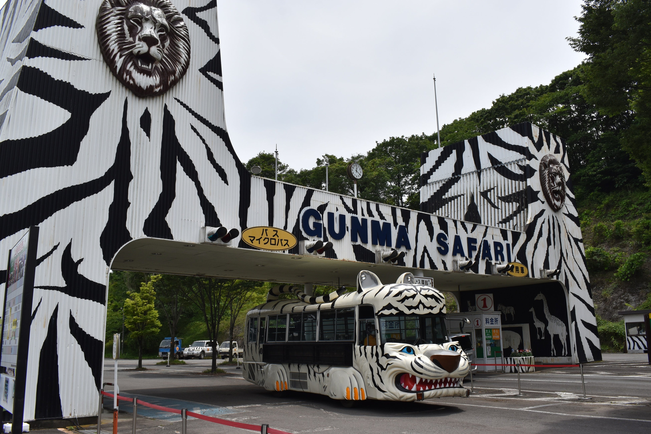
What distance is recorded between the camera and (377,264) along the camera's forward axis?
1795cm

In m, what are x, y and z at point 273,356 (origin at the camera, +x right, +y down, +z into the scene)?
(-1.61, 4.27, 16.00)

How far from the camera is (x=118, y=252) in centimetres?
1398

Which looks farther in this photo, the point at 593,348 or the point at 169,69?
the point at 593,348

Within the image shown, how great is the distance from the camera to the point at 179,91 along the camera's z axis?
14023 mm

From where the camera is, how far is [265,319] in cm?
1675

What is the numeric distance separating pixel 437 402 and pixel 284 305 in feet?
17.0

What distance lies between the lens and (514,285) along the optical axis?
2734 centimetres

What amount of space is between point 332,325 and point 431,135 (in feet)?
165

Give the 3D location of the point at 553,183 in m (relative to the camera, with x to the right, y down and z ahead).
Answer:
(11.83, -1.72, 27.11)

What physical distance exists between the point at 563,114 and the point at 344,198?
41.8 metres

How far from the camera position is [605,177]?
162 feet

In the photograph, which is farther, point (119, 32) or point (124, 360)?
point (124, 360)

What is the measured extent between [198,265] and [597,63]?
45.8 feet

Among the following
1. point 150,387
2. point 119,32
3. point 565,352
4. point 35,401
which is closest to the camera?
point 35,401

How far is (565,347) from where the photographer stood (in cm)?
2578

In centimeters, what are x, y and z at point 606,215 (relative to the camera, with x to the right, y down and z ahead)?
(2558, -17, 4750)

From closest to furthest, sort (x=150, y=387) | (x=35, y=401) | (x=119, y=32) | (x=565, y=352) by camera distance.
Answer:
(x=35, y=401) → (x=119, y=32) → (x=150, y=387) → (x=565, y=352)

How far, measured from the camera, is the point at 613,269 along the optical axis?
138 feet

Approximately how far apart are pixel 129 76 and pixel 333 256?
791 cm

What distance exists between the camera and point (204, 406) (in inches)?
533

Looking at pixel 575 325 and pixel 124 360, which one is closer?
pixel 575 325

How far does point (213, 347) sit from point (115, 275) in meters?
35.0
